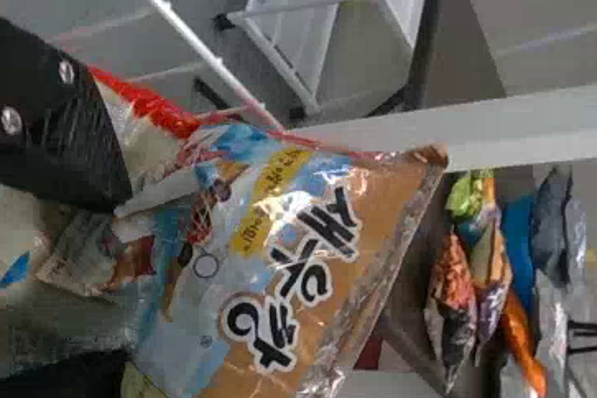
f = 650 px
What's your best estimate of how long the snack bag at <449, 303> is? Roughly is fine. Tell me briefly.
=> around 26 centimeters
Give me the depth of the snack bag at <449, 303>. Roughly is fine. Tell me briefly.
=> Maybe 100 centimeters.
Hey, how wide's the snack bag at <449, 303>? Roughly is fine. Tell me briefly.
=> Something like 9 centimeters.
